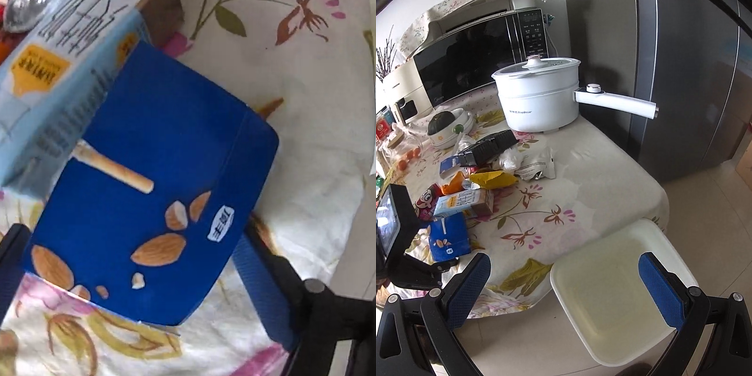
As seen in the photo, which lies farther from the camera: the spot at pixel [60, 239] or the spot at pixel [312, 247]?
spot at pixel [312, 247]

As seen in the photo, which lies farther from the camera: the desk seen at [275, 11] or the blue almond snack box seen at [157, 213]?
desk

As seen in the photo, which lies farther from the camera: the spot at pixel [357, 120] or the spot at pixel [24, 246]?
spot at pixel [357, 120]

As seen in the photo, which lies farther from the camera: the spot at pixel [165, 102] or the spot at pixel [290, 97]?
spot at pixel [290, 97]

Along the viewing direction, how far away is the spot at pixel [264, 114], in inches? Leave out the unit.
5.1

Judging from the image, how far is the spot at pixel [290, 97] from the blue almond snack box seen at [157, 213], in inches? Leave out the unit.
3.4

